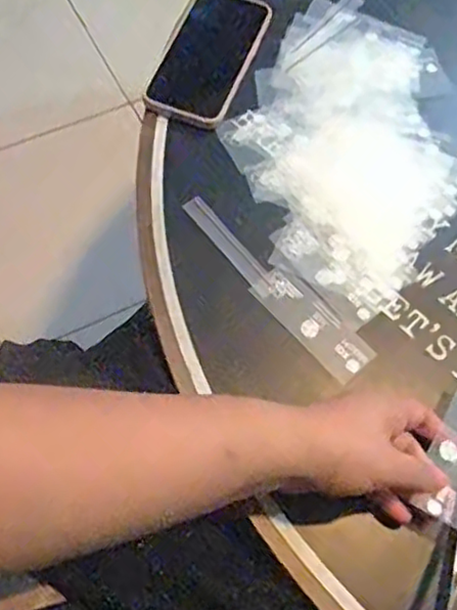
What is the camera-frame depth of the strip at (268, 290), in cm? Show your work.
Opposite edges: (189, 200), (359, 371)
Actual size across the view: about 18.9 cm
Size in pixels = sqrt((359 - 189)^2 + (371 - 200)^2) = 241 px
Focal length: about 660 px
Distance from the camera = focal length * actual size / size in pixels = 660 * 18.9 / 241 = 51.8 cm
